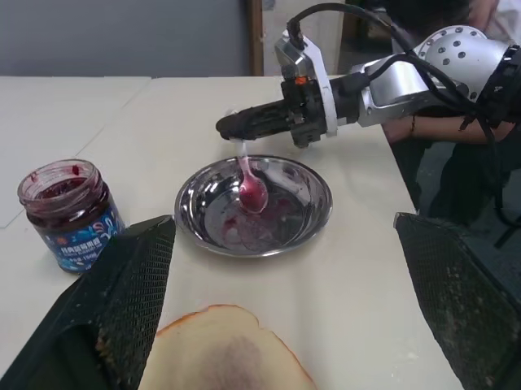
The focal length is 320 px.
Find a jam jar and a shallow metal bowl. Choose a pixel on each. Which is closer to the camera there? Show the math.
Jam jar: pixel (66, 198), depth ≈ 21.2 cm
Shallow metal bowl: pixel (210, 215), depth ≈ 29.9 cm
Compare the depths: 21.2 < 29.9
Closer to the camera: jam jar
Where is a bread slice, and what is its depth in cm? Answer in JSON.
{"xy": [216, 348], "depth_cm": 20.1}
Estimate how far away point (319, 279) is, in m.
0.25
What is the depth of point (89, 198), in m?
0.22
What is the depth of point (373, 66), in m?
0.29
